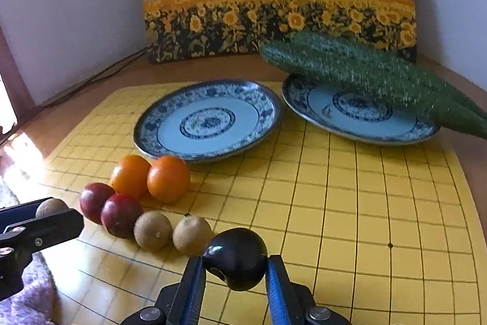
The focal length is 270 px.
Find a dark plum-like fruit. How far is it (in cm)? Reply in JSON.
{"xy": [235, 263], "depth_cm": 11.0}
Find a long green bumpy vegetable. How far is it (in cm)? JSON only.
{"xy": [380, 81], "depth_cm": 20.7}
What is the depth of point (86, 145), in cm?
28.1
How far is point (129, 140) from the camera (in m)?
0.27
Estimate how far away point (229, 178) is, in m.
0.21
